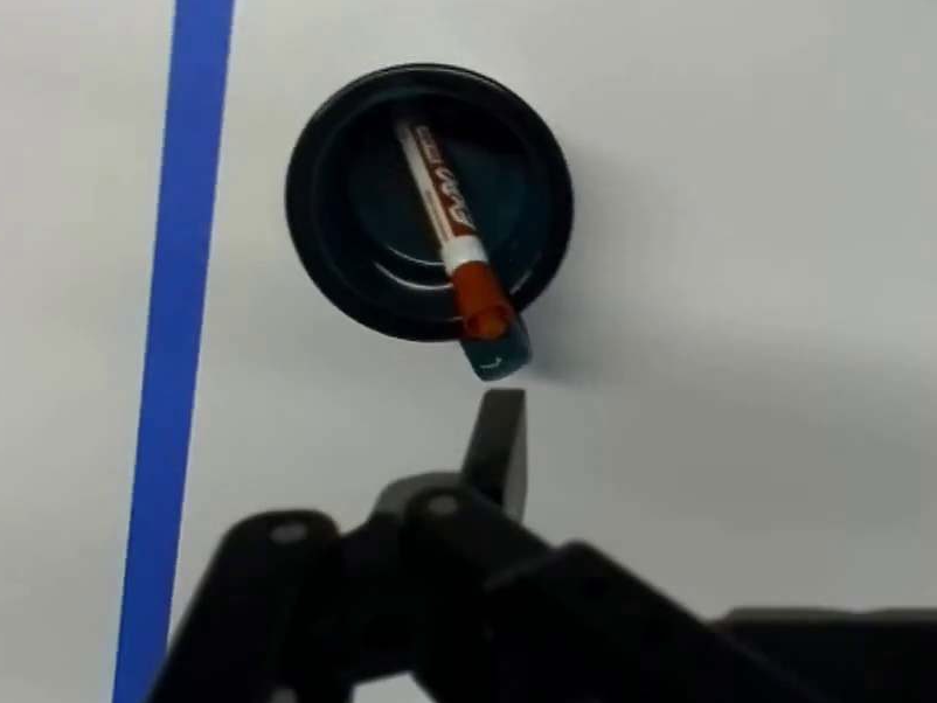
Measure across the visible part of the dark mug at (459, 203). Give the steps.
Real span ≈ 10.4 cm
Edges: (285, 203), (571, 203)
Span in the image = 571 - 285 = 286 px
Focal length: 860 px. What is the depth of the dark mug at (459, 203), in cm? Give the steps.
Depth = focal length × real span / span in the image = 860 × 10.4 / 286 = 31.3 cm
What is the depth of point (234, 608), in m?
0.094
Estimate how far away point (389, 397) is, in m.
0.425
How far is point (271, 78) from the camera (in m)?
0.376
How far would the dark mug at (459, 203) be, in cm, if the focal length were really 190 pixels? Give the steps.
Depth = focal length × real span / span in the image = 190 × 10.4 / 286 = 6.9 cm
